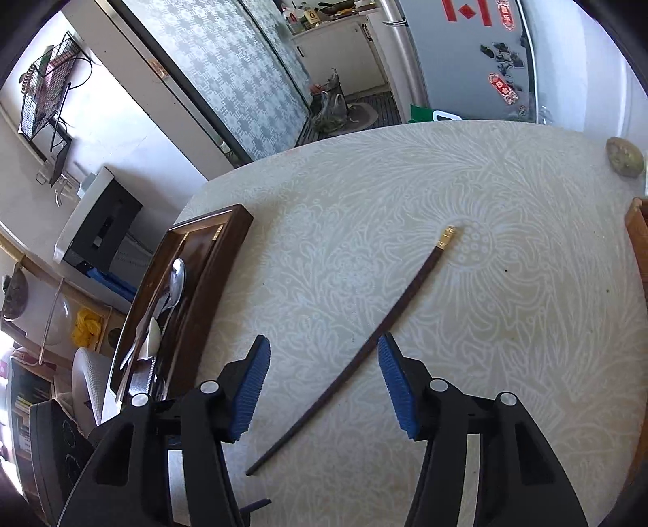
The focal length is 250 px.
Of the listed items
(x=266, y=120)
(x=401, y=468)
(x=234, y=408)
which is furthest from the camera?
(x=266, y=120)

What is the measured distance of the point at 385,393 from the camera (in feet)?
0.454

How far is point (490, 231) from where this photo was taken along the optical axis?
6.21 inches

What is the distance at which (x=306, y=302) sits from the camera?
0.197 meters

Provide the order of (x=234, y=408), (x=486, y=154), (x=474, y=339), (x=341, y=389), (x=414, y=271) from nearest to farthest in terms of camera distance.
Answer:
(x=234, y=408)
(x=474, y=339)
(x=341, y=389)
(x=414, y=271)
(x=486, y=154)

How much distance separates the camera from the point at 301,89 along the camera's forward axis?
1398mm

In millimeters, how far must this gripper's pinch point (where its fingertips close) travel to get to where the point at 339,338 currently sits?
43

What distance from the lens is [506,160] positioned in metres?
0.179

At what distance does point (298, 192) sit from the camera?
0.914 feet

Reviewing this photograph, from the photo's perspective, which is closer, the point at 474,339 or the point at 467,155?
the point at 474,339

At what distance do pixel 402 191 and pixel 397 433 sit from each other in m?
0.197

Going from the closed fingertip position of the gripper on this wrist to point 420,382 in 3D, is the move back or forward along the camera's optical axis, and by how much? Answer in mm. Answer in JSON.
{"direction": "back", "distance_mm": 50}

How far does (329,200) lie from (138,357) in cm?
28.1

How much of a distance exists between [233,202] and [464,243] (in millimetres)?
308

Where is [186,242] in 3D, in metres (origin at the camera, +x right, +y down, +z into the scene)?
(-0.200, -0.046, 0.322)

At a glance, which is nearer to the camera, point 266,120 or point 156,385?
point 156,385

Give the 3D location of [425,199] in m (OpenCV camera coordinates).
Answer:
(0.089, -0.065, 0.198)

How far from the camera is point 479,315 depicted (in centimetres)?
13.6

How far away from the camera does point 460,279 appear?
0.153m

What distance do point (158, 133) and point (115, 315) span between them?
0.908m

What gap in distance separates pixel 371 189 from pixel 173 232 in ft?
1.007

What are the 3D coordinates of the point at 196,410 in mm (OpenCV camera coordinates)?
(-41, 44, 63)

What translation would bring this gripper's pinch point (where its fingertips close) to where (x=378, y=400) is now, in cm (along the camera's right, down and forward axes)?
(3.3, 4.2, 0.9)

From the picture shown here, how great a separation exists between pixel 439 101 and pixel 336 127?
104.7cm

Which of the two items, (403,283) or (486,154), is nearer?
(403,283)

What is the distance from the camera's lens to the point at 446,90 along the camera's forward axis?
1.661ft

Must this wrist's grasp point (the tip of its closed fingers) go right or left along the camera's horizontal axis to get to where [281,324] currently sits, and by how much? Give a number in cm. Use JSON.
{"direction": "left", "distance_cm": 3.5}
